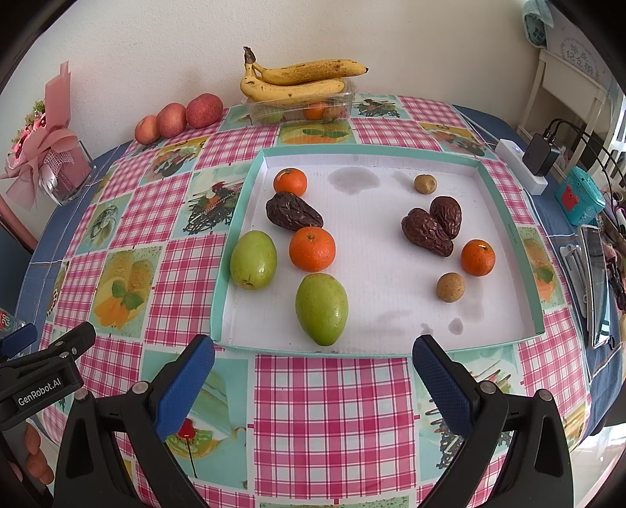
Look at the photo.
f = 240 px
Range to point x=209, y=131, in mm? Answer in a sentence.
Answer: The estimated depth of point x=209, y=131 from the camera is 368mm.
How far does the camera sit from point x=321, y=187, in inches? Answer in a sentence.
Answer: Point x=321, y=187 is at a depth of 10in.
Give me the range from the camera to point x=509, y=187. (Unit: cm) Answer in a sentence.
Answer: Measured from the camera, point x=509, y=187 is 24cm away.
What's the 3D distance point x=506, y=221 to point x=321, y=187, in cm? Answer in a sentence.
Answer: The distance separating point x=506, y=221 and point x=321, y=187 is roughly 21cm.
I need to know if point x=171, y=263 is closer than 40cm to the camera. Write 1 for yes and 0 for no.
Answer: 1
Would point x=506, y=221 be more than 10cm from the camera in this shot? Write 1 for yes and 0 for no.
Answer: 1
